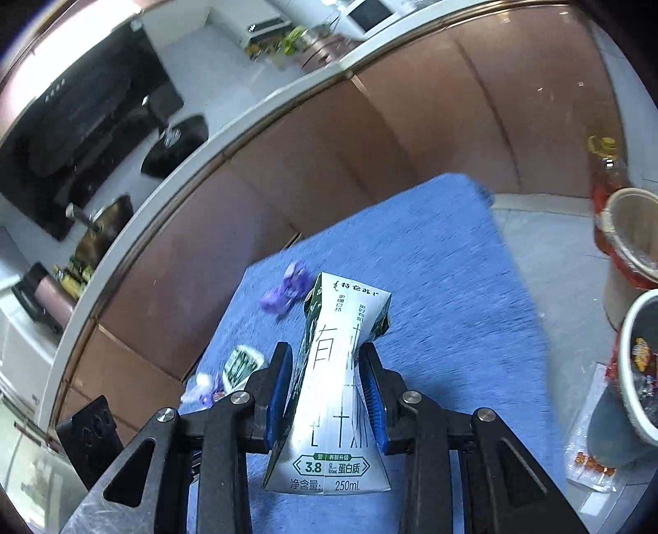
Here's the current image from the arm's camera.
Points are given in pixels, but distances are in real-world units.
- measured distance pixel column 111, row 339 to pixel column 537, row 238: 133.9 cm.
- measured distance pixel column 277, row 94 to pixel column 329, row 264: 59.0 cm.
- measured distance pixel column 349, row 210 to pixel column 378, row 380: 79.7 cm.
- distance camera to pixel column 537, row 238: 61.6 cm.
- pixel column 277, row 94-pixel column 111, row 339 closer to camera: Pixel column 111, row 339.
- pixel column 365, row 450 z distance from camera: 7.7 cm.
